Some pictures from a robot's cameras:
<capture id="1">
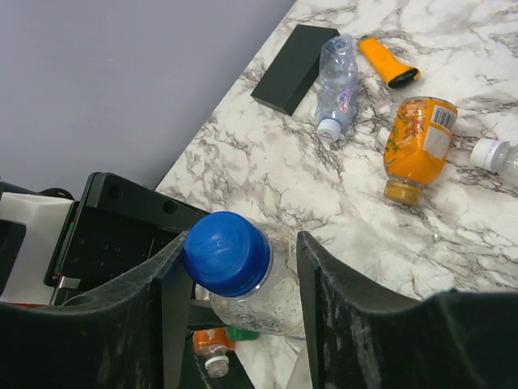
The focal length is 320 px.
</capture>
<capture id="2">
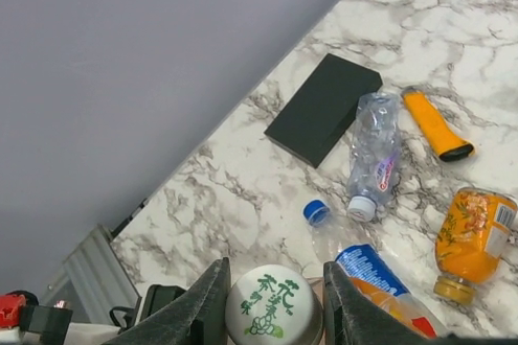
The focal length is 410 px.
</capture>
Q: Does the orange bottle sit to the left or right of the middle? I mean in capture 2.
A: right
